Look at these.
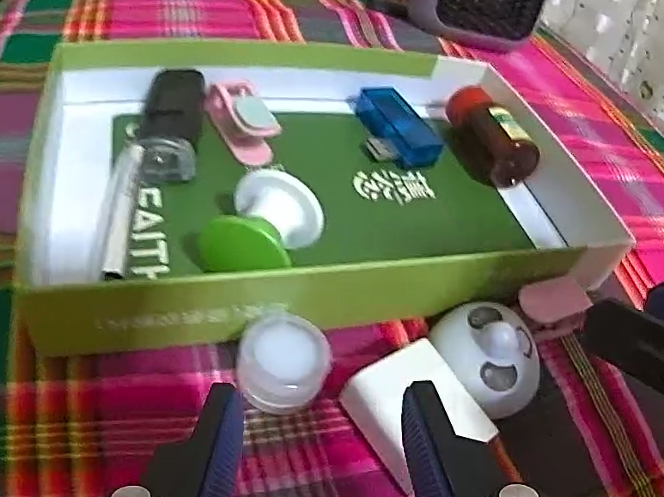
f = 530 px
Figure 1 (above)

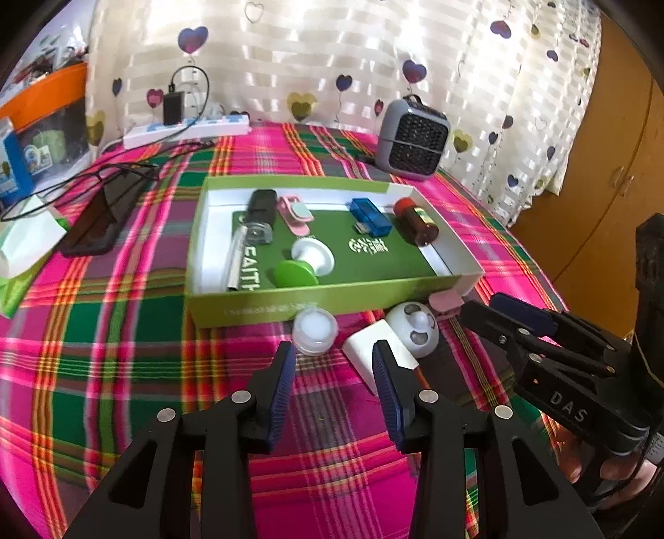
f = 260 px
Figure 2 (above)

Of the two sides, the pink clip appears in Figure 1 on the right.
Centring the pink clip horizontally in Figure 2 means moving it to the left.
